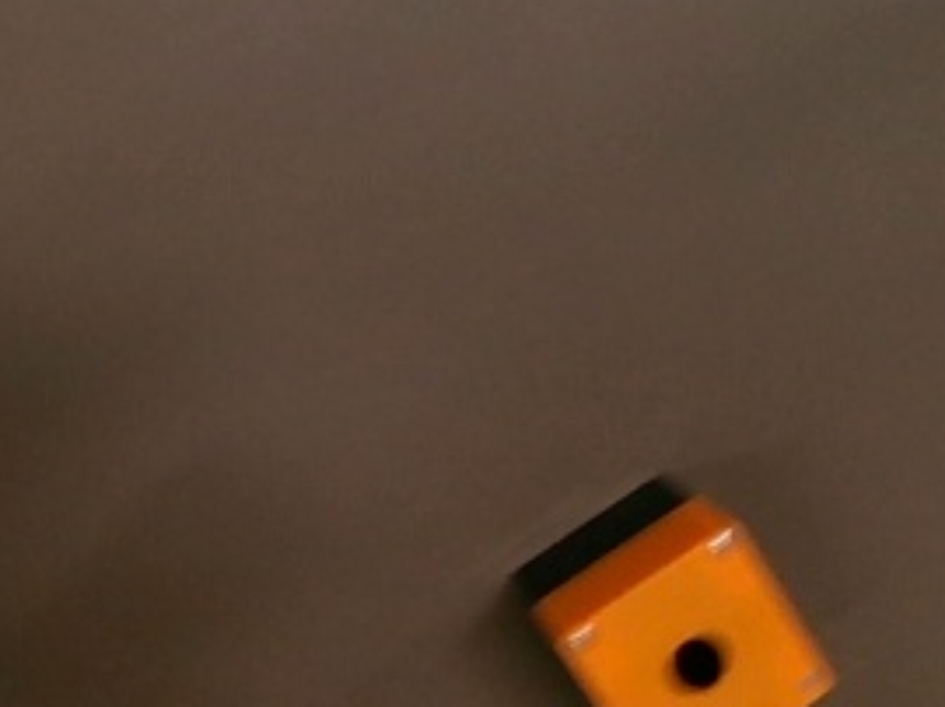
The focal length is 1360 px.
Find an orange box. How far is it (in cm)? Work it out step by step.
Location: (663, 607)
Edge pixels: (587, 688), (767, 568)
Size in pixels = sqrt((767 - 587)^2 + (688 - 568)^2) = 216 px
Real size: about 7.6 cm
Distance from the camera = focal length * real size / size in pixels = 1360 * 7.6 / 216 = 47.9 cm
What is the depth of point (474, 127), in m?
0.488
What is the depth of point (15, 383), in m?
0.490
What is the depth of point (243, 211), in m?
0.486
